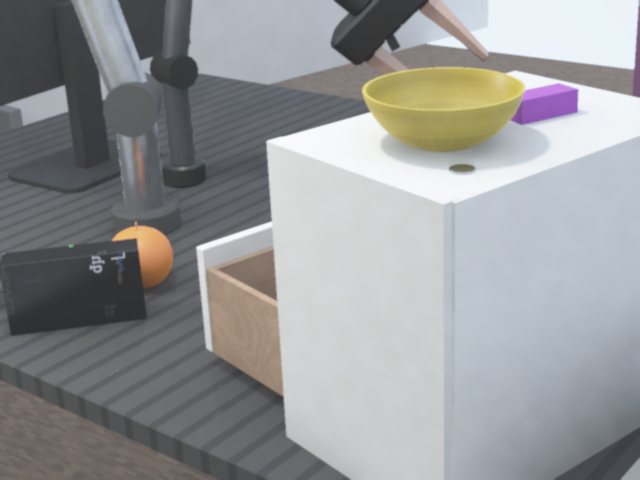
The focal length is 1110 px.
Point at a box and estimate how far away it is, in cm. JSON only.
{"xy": [72, 286], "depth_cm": 129.9}
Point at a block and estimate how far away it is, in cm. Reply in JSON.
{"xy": [546, 103], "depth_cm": 98.1}
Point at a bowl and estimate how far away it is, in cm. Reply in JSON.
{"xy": [441, 96], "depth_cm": 98.7}
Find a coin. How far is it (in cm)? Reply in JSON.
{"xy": [462, 169], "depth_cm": 87.0}
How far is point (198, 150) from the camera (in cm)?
193.0
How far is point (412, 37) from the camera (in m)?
6.277
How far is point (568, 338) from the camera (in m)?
0.951
